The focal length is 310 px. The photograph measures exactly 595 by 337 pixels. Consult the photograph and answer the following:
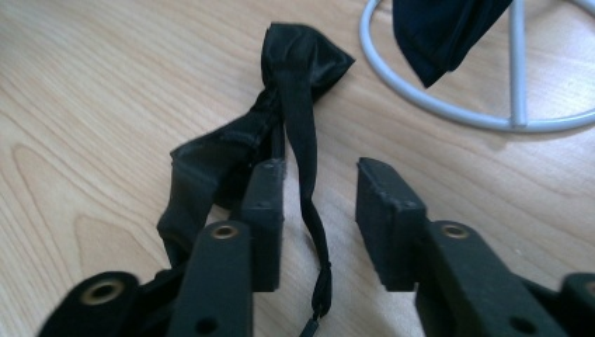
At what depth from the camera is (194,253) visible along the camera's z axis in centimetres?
6.0

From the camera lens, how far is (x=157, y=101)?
0.154 meters

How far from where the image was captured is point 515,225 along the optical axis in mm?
111

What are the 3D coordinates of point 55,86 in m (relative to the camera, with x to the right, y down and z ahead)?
(-0.132, -0.045, 0.165)

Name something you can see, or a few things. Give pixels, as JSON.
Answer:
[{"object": "black bow tie", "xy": [302, 56]}]

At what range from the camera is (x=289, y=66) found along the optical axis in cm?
13.4

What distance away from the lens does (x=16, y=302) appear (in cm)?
10.7

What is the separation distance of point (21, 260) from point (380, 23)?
20.3 centimetres

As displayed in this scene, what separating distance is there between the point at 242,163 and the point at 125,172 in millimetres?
69

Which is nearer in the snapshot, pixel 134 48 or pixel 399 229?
pixel 399 229

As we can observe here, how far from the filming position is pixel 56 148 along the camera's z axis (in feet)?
0.466

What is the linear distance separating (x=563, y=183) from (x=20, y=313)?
0.671ft

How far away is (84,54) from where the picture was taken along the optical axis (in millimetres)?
178

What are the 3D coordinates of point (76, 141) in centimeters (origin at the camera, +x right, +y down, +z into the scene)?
(-10.5, -1.3, 14.4)

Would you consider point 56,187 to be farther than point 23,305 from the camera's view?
Yes

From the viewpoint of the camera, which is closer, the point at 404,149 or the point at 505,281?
the point at 505,281

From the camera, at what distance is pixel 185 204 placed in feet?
0.272
